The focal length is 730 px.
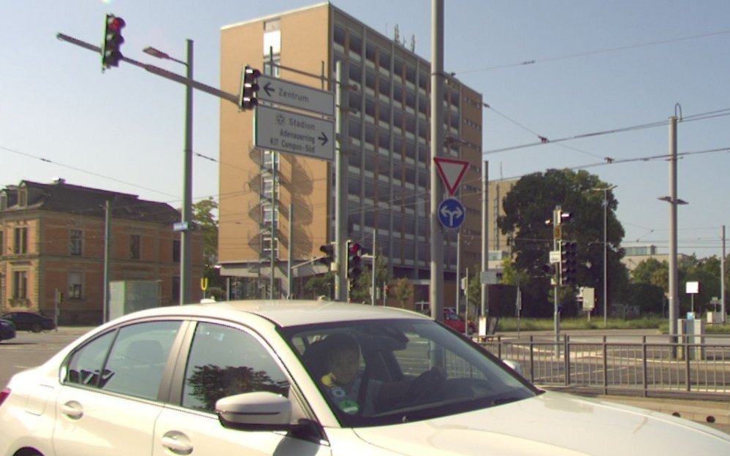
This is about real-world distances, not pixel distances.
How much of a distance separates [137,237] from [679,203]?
68971mm

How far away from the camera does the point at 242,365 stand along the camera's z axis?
14.9 ft

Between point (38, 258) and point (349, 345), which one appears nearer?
point (349, 345)

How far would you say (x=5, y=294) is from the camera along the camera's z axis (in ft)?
249

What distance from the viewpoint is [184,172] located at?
2207cm

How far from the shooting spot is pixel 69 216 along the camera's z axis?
248 ft

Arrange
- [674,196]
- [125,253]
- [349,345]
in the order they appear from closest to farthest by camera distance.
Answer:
[349,345], [674,196], [125,253]

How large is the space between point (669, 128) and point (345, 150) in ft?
35.8

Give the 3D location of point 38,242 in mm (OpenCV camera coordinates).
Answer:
(-30458, 1576, 73578)

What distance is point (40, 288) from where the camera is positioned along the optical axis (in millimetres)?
73309

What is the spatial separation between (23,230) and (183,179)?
5977 cm

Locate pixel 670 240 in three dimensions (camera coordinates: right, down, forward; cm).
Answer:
(930, 36, 2129)

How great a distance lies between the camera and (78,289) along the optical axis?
7692 cm

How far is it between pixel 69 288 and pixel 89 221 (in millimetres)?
6795

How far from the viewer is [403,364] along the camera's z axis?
14.1ft

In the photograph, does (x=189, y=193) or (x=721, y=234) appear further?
(x=721, y=234)

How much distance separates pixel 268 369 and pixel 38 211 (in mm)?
75225

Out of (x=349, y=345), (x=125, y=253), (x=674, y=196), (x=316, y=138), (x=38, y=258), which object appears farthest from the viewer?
(x=125, y=253)

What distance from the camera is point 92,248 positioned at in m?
78.2

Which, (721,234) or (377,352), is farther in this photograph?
(721,234)

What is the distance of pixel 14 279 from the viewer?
75.7 m

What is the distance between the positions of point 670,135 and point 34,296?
216 ft

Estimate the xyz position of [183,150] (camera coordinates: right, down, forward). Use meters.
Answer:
(-5.12, -2.11, 22.09)
